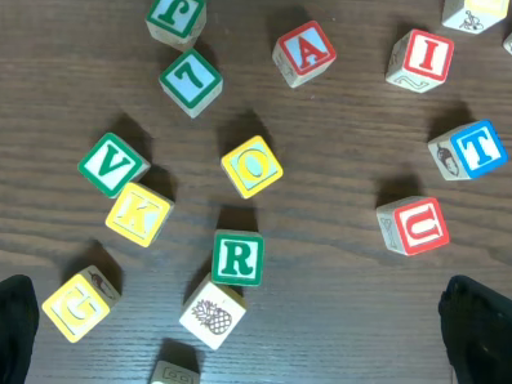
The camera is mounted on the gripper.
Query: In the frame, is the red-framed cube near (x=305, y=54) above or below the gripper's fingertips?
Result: above
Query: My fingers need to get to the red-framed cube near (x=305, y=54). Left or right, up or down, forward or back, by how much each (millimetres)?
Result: right: 45, then up: 10, then forward: 198
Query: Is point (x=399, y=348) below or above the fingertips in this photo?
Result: below
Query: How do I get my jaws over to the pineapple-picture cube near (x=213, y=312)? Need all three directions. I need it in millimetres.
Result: left: 12, then down: 123, then forward: 111
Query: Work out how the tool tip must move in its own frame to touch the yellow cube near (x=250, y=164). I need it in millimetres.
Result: right: 10, then down: 48, then forward: 159
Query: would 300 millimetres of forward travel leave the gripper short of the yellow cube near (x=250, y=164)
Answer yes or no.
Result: no
